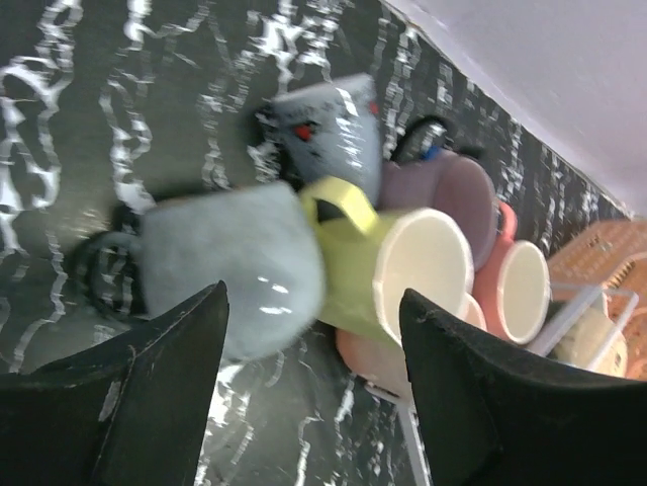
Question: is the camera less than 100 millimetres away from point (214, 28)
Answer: No

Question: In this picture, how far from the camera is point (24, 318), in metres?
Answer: That's 0.206 metres.

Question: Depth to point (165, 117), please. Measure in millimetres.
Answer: Roughly 245 millimetres from the viewpoint.

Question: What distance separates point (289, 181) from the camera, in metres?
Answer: Estimated at 0.301 metres.

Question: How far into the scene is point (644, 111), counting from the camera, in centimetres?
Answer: Approximately 47.8 centimetres.

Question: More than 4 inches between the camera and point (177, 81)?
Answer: Yes

